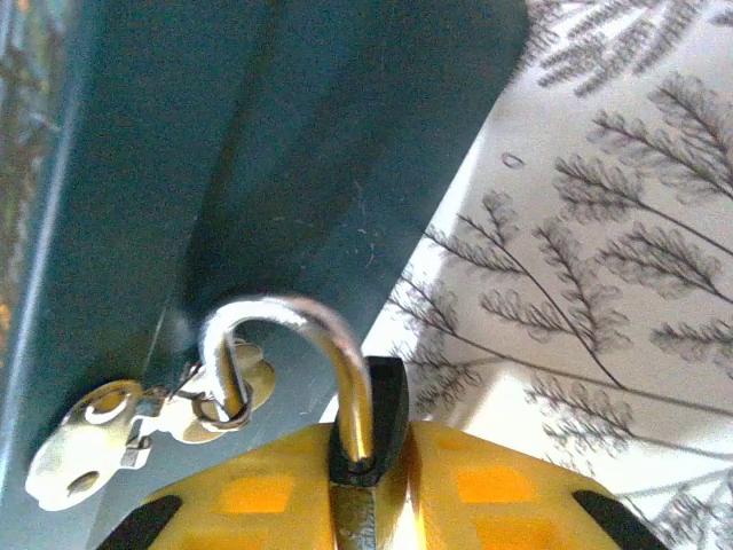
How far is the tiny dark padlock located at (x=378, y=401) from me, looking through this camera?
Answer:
8 cm
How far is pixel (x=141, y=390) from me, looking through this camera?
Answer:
7 cm
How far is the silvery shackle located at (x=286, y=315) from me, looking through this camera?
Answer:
7 cm
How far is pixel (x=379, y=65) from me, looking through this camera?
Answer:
7 cm
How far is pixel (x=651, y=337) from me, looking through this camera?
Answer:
8 cm
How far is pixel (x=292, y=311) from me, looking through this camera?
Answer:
7 cm
